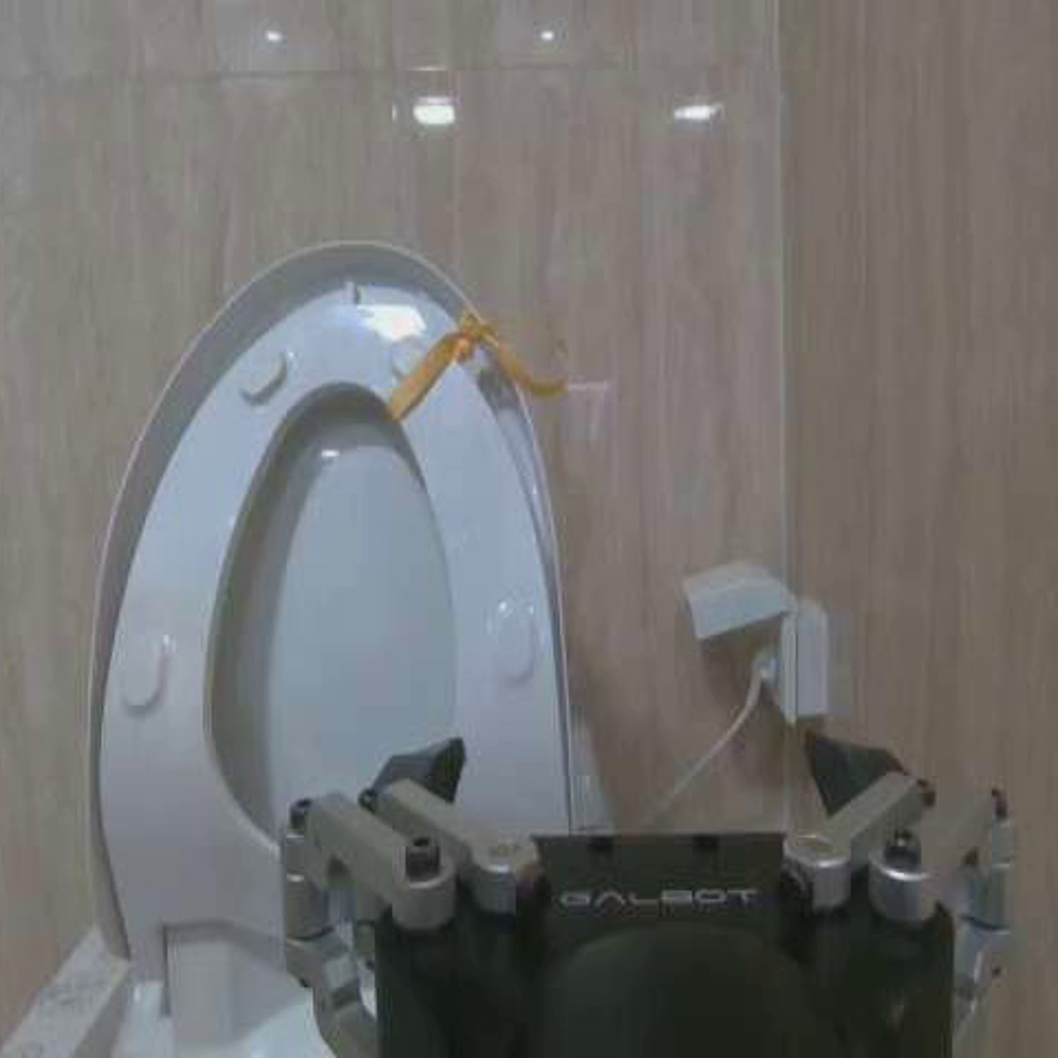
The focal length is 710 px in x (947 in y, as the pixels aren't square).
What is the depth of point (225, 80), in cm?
86.2
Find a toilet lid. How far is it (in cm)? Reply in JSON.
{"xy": [331, 600], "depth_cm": 63.3}
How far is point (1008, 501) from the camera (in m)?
0.48
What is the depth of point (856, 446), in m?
0.72
